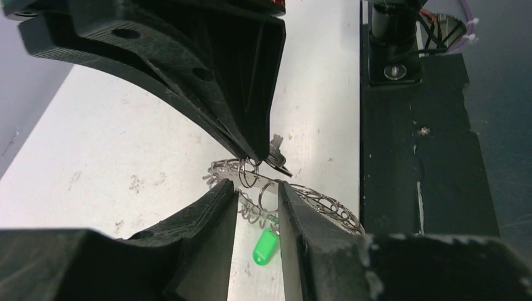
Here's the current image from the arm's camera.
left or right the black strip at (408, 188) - Right.
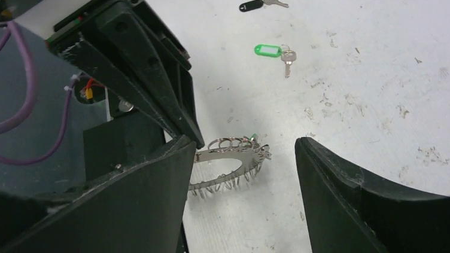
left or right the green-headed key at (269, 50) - Right.
